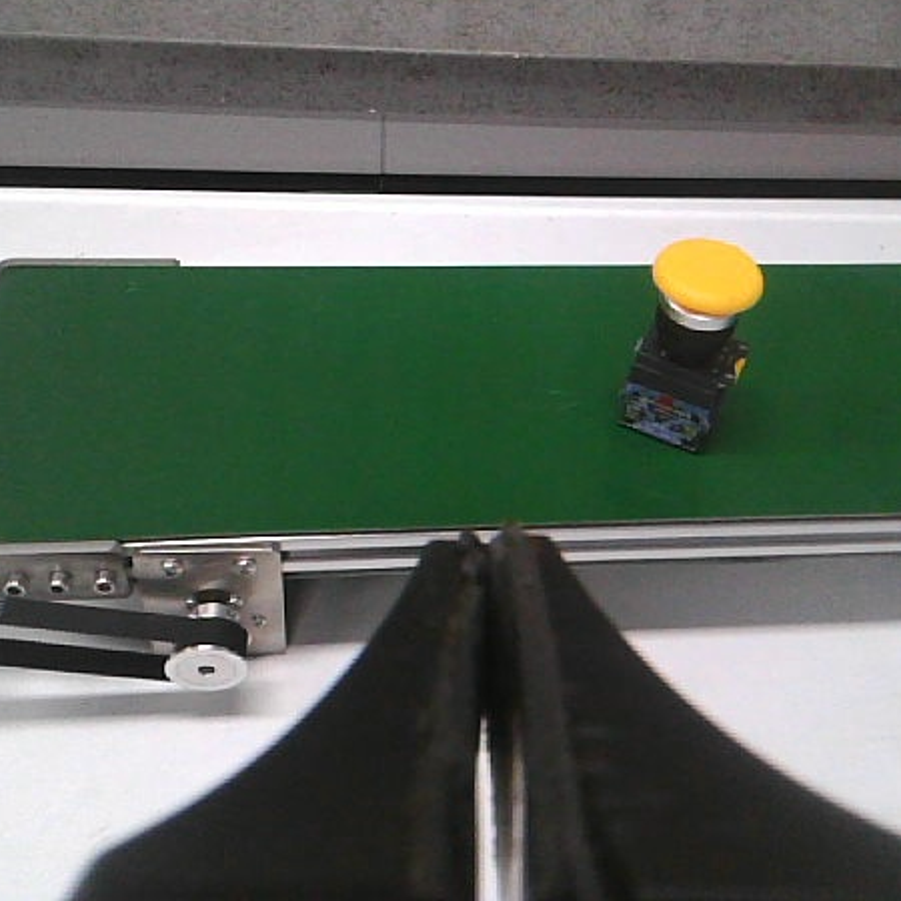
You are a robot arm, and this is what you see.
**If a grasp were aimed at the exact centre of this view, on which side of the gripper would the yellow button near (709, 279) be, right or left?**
right

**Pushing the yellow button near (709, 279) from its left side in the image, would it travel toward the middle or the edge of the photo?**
the edge

